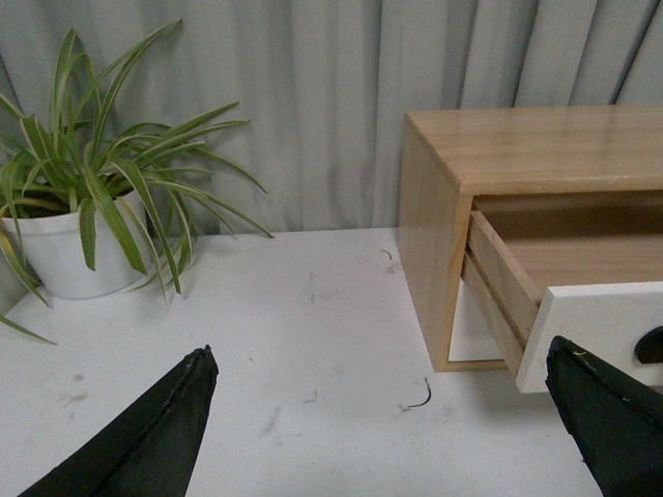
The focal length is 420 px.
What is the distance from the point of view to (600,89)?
1.865 ft

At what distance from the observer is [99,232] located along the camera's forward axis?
492 mm

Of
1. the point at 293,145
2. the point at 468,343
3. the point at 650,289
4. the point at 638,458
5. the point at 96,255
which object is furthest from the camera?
the point at 293,145

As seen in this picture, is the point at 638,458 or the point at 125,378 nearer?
the point at 638,458

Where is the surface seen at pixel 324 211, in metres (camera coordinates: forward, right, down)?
(0.675, -0.011, -0.069)

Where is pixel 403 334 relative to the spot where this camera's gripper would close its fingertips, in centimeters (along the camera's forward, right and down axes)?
(37.5, 7.4, 7.2)

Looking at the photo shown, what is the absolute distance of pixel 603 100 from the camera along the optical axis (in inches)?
22.73

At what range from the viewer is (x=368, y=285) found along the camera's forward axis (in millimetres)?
561

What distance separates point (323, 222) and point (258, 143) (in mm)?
165

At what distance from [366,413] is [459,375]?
0.107m

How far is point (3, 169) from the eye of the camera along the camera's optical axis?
461 millimetres

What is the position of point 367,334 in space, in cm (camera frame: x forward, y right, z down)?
(47.9, 4.1, 9.4)

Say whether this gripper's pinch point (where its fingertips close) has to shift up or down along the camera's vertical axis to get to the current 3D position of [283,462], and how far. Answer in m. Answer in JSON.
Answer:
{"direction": "down", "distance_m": 0.155}

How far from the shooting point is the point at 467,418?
37.8 cm

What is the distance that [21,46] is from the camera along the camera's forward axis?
1.690ft

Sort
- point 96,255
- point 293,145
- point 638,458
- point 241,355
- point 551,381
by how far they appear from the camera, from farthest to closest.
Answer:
point 293,145, point 96,255, point 241,355, point 551,381, point 638,458

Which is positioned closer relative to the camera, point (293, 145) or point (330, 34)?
point (330, 34)

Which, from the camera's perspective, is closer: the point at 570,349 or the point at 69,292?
the point at 570,349

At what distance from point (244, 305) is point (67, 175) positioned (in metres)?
0.265

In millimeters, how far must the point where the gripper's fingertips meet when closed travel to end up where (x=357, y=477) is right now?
283

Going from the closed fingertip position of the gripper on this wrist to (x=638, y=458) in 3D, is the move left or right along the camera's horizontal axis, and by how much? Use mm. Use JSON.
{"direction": "right", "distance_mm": 47}

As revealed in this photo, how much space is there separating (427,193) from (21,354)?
1.583 feet

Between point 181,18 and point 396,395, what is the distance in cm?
51.6

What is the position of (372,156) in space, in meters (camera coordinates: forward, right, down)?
(0.628, 0.062, -0.148)

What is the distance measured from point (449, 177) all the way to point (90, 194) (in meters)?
0.420

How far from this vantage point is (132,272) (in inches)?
21.96

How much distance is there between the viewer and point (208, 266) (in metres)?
0.608
